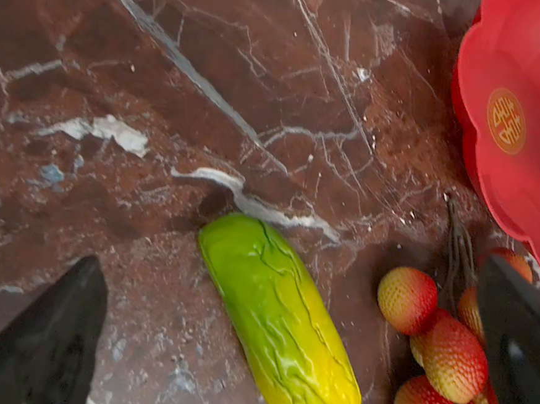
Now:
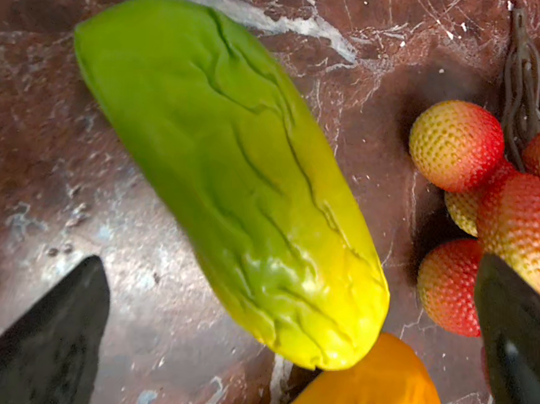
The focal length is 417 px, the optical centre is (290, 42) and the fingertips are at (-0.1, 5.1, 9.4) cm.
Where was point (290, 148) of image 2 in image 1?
[298, 293]
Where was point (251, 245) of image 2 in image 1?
[279, 347]
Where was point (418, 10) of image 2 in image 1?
[378, 206]
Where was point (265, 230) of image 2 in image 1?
[286, 339]
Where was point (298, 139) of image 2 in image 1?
[303, 289]
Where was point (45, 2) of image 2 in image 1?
[181, 217]
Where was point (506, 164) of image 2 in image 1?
[443, 312]
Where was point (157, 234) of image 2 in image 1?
[225, 353]
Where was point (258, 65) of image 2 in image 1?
[283, 249]
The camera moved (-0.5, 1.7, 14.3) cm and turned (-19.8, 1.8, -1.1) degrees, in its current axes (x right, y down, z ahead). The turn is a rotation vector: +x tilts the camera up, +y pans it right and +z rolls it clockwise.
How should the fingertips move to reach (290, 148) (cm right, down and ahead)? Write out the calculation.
In image 1: (298, 293)
Lens distortion: small, but non-square pixels can throw off triangulation
Depth ≈ 11.0 cm
Right of the camera ≈ 0.0 cm
Down from the camera ≈ 2.6 cm
Offset = (right, down, depth) - fingertips = (0.0, 2.6, 11.0) - (-0.1, 5.1, 9.4) = (0.1, -2.5, 1.6) cm
Between the fingers? no
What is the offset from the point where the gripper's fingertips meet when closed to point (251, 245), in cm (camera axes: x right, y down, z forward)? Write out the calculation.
In image 1: (279, 347)
Lens distortion: small, but non-square pixels can throw off triangulation
Depth ≈ 10.5 cm
Right of the camera ≈ -1.0 cm
Down from the camera ≈ 4.8 cm
Offset = (right, down, depth) - fingertips = (-1.0, 4.8, 10.5) - (-0.1, 5.1, 9.4) = (-0.9, -0.3, 1.1) cm
Between the fingers? maybe
